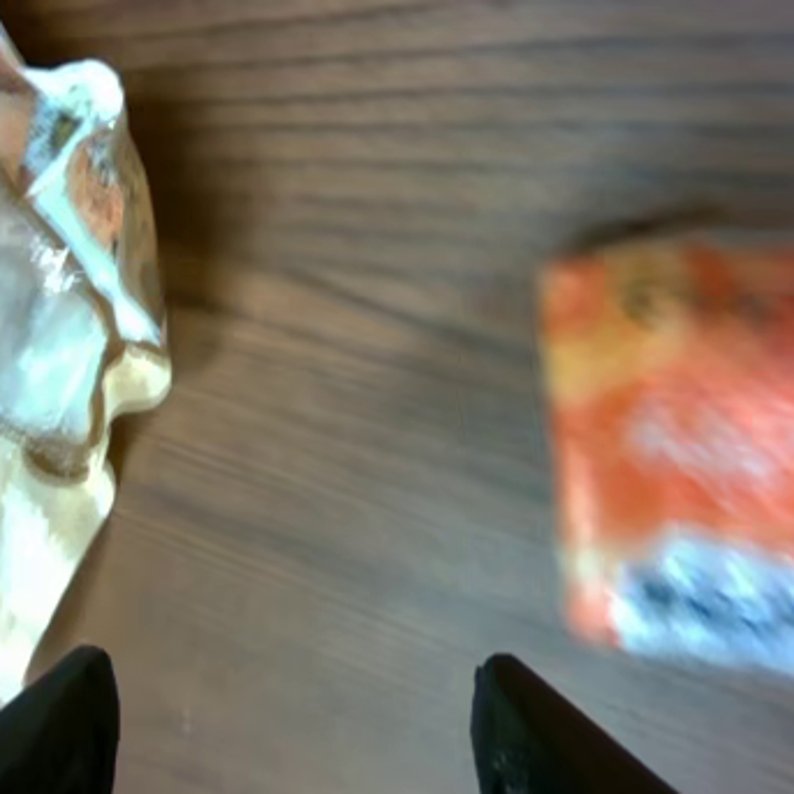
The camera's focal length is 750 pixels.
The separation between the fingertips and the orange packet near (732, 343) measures 85 millimetres.
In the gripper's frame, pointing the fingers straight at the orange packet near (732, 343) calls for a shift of 67 millimetres right and 32 millimetres up.
